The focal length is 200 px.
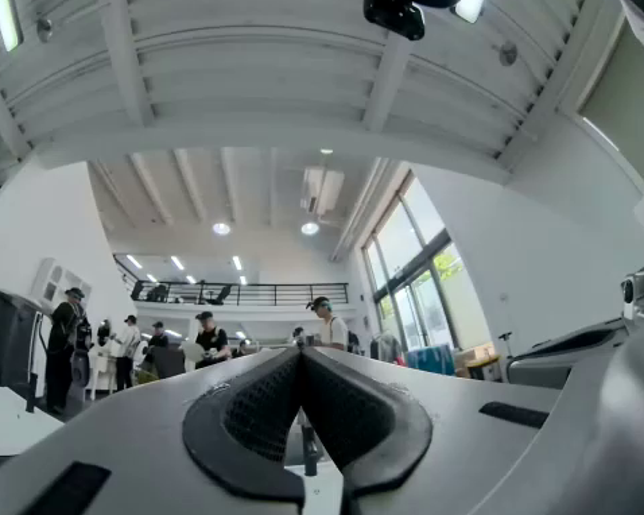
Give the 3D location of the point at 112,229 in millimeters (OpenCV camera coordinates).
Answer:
(-7740, -961, 5217)

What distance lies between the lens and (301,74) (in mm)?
1151

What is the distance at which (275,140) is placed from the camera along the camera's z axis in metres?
1.339

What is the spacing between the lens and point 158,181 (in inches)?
188.11

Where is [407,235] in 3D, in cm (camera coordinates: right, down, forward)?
(198.9, -50.1, 460.0)

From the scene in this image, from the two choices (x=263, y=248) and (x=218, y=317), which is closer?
(x=218, y=317)

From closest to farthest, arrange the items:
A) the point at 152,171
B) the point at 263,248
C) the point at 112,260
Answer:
the point at 112,260, the point at 152,171, the point at 263,248

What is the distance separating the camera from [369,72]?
1174 mm

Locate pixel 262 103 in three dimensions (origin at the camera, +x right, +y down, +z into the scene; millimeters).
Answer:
(-430, -1186, 1271)

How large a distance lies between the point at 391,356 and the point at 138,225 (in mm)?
9143

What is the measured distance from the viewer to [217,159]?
4766mm

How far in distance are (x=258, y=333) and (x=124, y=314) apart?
4.009 m

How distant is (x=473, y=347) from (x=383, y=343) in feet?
6.657

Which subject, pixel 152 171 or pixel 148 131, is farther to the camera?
pixel 152 171

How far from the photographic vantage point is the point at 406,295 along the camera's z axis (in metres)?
4.648

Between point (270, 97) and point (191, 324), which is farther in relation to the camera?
point (191, 324)

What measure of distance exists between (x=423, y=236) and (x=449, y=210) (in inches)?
44.98

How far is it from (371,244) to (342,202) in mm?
1581

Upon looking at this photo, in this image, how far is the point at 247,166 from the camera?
16.617 ft

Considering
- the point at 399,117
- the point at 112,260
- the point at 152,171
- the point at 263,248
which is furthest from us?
the point at 263,248

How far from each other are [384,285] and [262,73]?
17.072 feet

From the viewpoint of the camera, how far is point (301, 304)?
6.454 meters

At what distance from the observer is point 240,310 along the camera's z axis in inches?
222.50
